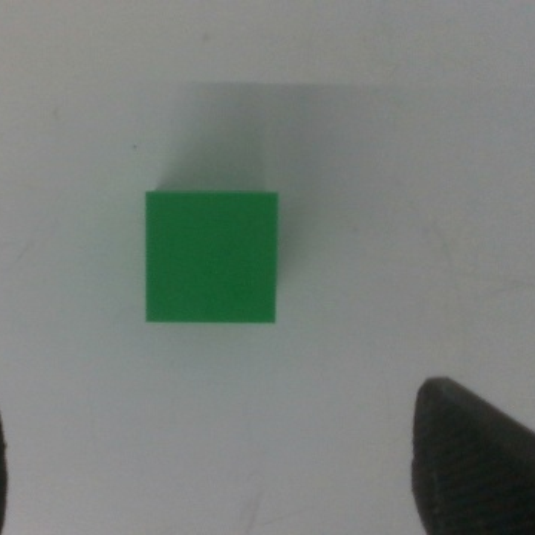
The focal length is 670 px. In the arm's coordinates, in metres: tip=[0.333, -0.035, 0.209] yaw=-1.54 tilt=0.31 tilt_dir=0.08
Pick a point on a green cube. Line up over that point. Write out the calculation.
Green cube: pixel (213, 256)
Going straight down, the gripper lands at: (215, 321)
Offset right in the image: about 0.001 m
Offset up in the image: about 0.024 m
Image right, in the arm's axes = (cos(yaw), sin(yaw)) = (cos(-1.54), sin(-1.54)) = (0.031, -1.000)
Image up, in the arm's axes = (-sin(yaw), cos(yaw)) = (1.000, 0.031)
Move = offset right * image right + offset up * image up = 0.001 * (0.031, -1.000) + 0.024 * (1.000, 0.031) = (0.024, 0.000) m
Target = tip + move = (0.333, -0.035) + (0.024, 0.000) = (0.357, -0.035) m
Length of the move = sqrt(0.024^2 + 0.000^2) = 0.024 m
Lined up to begin with (within 0.02 m)? 0.024 >= 0.02, so no
